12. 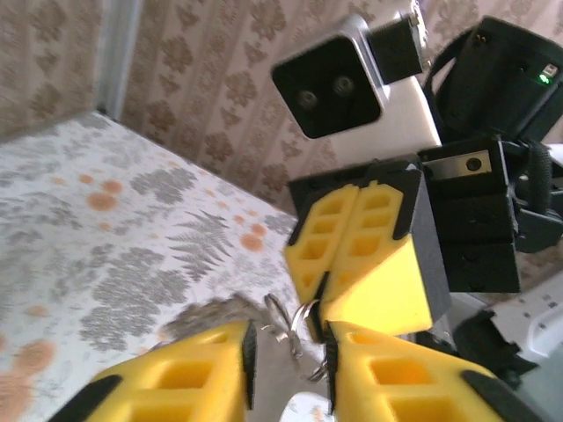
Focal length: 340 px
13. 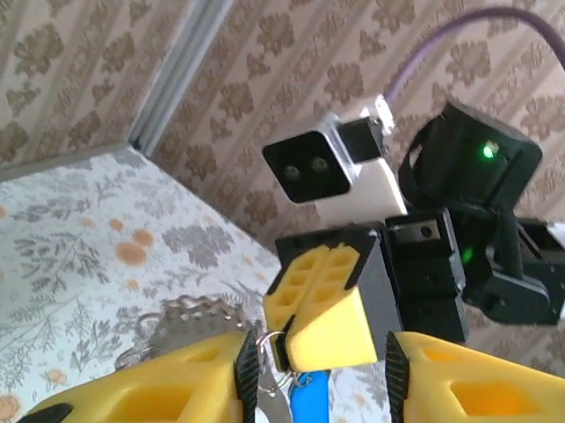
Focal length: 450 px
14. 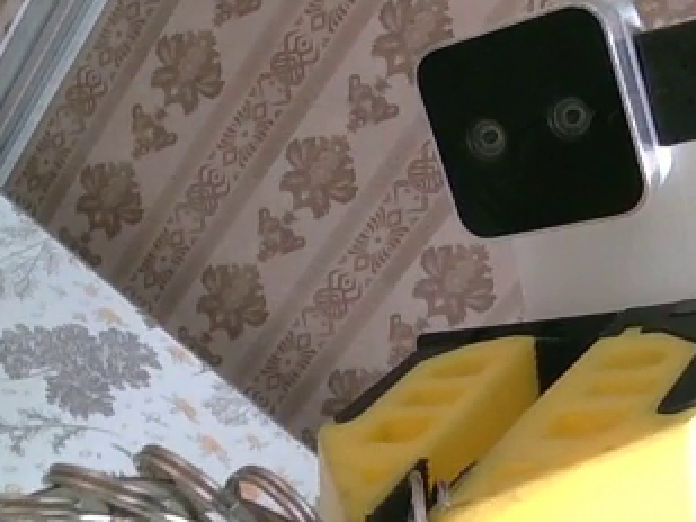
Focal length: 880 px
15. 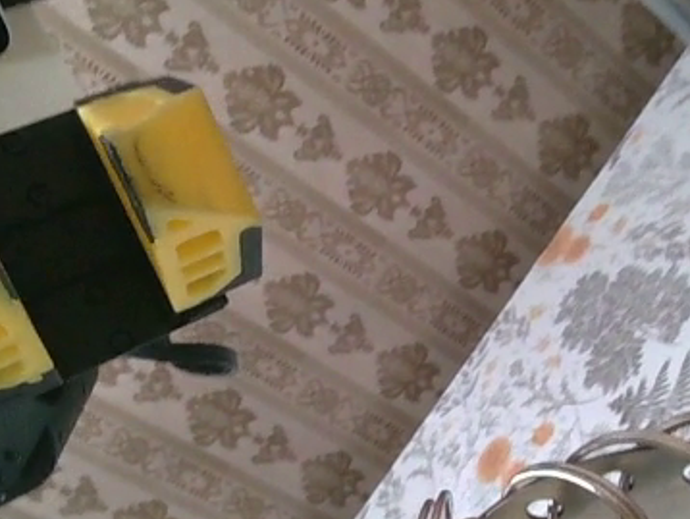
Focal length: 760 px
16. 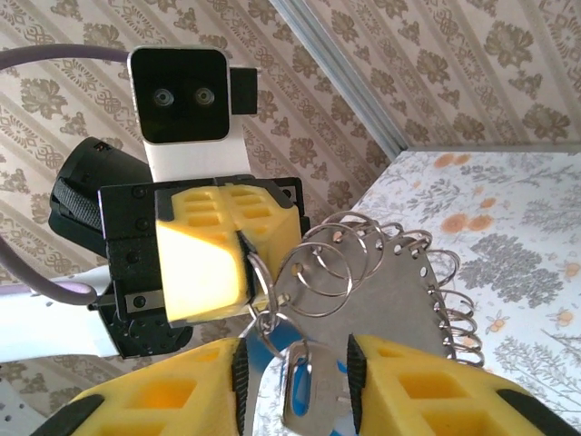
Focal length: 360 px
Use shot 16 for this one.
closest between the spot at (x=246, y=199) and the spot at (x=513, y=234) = The spot at (x=246, y=199)
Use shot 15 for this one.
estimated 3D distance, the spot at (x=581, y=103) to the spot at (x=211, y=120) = 65.2 centimetres
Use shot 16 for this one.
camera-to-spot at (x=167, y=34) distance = 65.9 centimetres
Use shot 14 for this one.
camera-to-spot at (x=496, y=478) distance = 10.4 centimetres
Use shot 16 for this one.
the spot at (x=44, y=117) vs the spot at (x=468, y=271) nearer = The spot at (x=468, y=271)
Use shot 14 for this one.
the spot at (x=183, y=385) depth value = 65.7 centimetres
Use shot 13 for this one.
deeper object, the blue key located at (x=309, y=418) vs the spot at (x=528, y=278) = The spot at (x=528, y=278)
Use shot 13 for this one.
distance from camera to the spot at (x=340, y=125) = 23.1 centimetres
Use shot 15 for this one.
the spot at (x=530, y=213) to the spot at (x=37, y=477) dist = 58.1 centimetres
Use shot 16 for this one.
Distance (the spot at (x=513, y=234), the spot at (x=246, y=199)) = 43.9 centimetres
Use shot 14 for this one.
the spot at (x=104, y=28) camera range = 75.5 centimetres
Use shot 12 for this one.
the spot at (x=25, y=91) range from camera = 54.8 centimetres
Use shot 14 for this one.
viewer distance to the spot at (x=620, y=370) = 12.8 centimetres
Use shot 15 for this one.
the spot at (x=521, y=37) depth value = 73.3 centimetres
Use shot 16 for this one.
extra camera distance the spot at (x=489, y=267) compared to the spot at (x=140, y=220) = 28.3 centimetres
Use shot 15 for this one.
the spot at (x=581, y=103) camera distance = 75.5 centimetres
